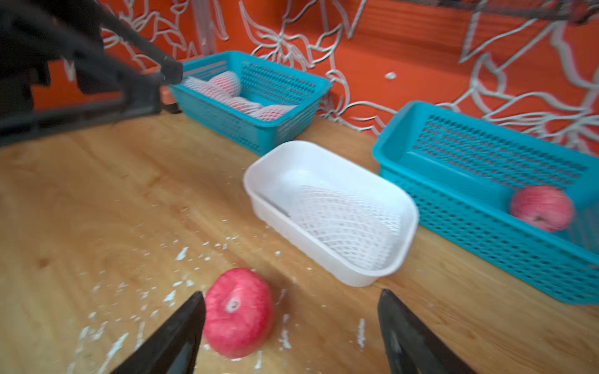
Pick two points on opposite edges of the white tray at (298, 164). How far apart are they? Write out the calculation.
True size ≈ 25.8 cm
Edge pixels: (265, 155), (403, 259)
Apparent size = √((403 - 265)² + (259 - 155)²) = 173 px
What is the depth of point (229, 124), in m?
0.447
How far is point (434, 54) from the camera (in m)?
0.436
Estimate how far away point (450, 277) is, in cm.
30.8
